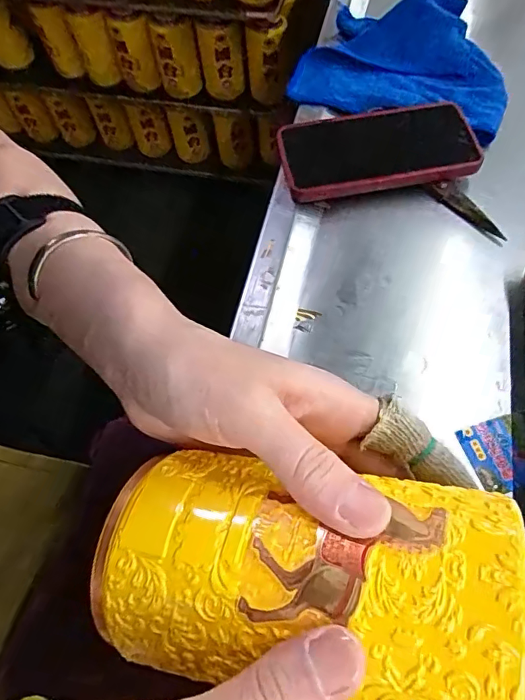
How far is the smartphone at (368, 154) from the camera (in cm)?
42.2
